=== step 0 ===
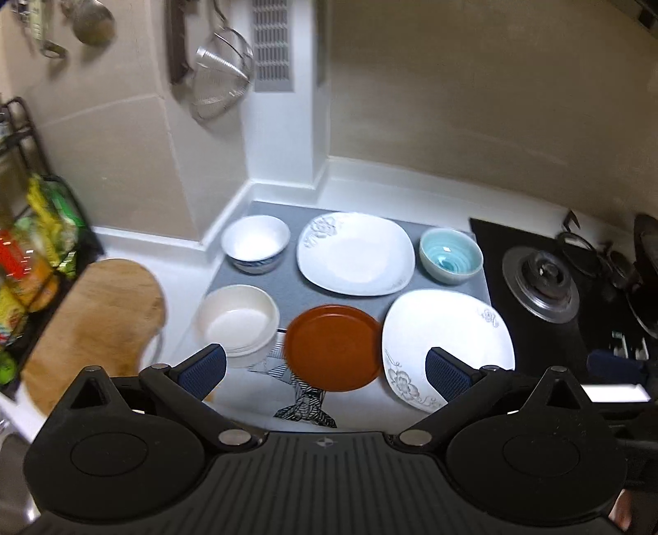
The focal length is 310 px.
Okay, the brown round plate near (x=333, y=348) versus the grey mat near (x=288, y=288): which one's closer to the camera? the brown round plate
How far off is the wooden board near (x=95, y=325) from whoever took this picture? 43.4 centimetres
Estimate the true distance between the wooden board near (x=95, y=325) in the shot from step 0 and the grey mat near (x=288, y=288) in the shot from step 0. 36.7 centimetres
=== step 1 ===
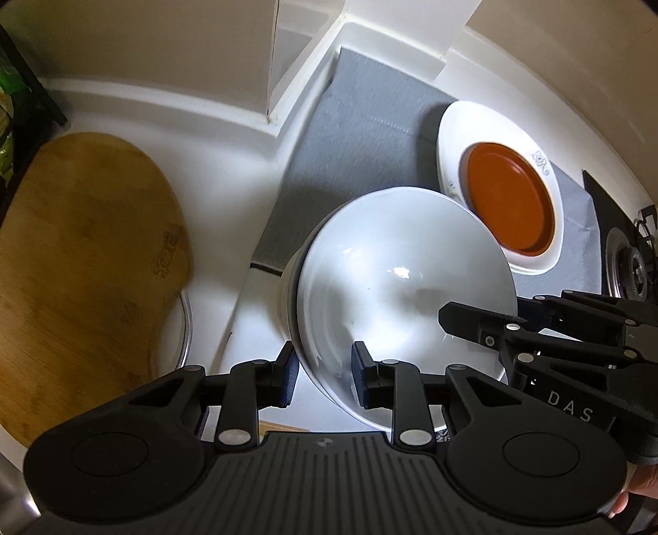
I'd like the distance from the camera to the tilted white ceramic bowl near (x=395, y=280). 16.3 centimetres
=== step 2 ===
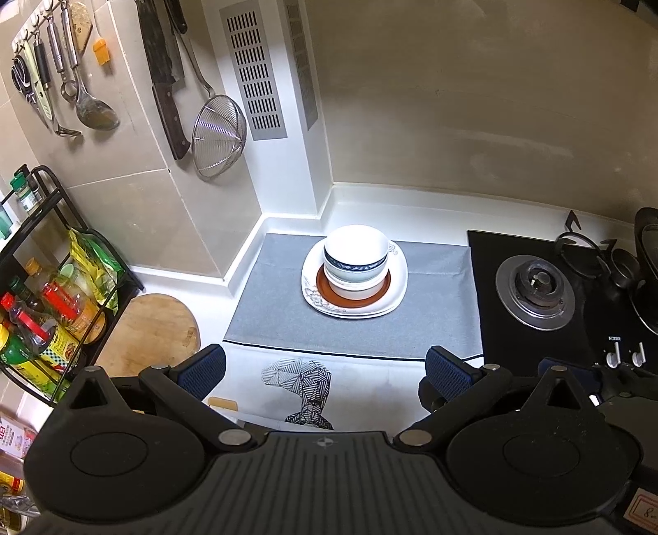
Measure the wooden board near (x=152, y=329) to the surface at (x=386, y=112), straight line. 72.0 centimetres
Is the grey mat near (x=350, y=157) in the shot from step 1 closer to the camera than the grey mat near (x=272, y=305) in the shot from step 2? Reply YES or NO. YES
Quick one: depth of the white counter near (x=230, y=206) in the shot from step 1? 26.9 centimetres
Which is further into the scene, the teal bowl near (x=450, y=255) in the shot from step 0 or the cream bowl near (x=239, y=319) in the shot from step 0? the teal bowl
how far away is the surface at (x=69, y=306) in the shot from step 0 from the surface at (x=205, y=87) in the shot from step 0 48.6 centimetres
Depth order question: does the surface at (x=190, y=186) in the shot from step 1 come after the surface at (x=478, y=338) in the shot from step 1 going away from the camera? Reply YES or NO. YES
